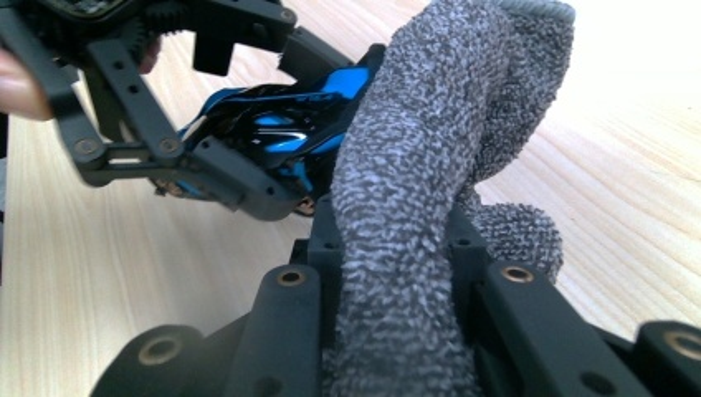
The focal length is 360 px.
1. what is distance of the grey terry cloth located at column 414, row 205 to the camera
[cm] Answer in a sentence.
The depth is 7.5 centimetres.
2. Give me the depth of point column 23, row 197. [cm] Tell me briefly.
31.1 centimetres.
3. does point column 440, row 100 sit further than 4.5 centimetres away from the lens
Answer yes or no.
yes
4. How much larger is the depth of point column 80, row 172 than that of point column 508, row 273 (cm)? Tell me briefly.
By about 3.9 centimetres.
